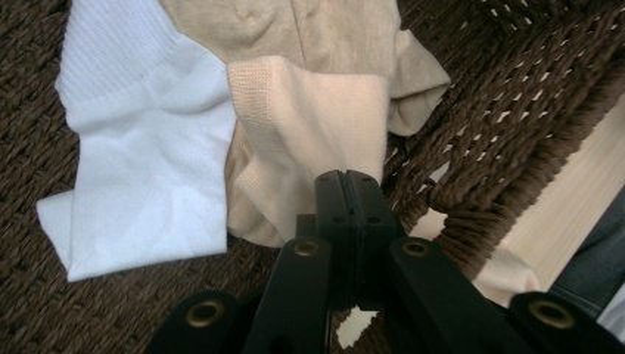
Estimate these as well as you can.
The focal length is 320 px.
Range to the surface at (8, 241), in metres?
0.170m
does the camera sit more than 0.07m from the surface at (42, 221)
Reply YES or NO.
YES
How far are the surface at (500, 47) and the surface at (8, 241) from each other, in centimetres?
32.5cm
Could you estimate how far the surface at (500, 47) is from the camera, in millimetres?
224mm
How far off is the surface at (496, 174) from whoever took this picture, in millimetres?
136mm
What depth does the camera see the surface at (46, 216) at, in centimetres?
16.5cm
